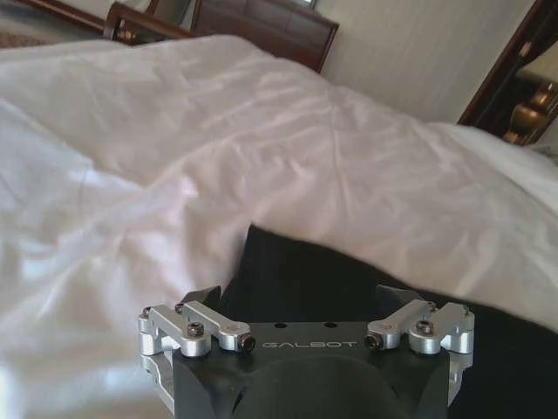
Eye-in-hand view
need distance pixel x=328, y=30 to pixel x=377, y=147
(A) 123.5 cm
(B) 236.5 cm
(B) 236.5 cm
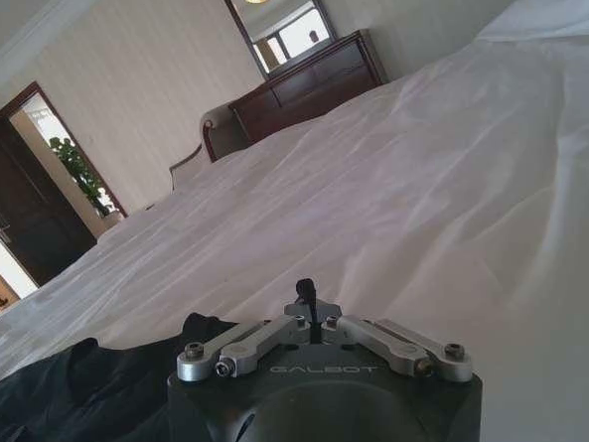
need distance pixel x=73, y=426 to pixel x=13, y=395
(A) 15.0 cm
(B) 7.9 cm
(A) 15.0 cm
